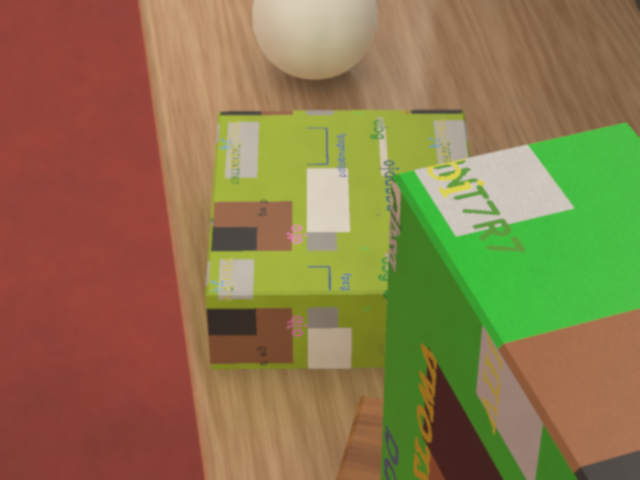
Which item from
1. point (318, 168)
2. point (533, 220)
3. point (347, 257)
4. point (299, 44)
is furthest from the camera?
point (299, 44)

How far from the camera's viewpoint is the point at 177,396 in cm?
153.0

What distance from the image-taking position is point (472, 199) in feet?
0.698

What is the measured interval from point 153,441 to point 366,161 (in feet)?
3.536

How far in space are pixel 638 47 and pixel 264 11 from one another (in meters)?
0.137

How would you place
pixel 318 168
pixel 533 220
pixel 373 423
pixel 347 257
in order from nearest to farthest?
1. pixel 533 220
2. pixel 373 423
3. pixel 347 257
4. pixel 318 168

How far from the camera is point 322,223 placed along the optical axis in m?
0.424

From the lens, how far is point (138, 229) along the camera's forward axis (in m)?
1.723

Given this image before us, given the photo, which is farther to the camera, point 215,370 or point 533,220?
point 215,370

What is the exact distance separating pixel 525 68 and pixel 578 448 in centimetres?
36.6

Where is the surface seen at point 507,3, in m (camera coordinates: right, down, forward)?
(0.070, -0.088, 0.564)

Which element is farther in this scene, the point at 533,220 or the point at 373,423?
the point at 373,423

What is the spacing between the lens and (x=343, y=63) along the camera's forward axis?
0.510 metres

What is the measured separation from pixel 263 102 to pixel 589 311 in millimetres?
331

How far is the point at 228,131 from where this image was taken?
456mm

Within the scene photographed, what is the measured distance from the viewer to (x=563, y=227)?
208 millimetres

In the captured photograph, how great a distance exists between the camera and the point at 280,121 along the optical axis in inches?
18.10

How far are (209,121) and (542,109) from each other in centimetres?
11.2

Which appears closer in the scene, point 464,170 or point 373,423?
point 464,170

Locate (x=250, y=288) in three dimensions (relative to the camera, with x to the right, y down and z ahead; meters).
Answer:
(-0.018, 0.013, 0.404)

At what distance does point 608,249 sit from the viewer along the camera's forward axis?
205mm

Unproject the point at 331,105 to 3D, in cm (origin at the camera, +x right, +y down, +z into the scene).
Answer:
(0.4, -4.6, 51.6)

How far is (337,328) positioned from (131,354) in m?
1.184
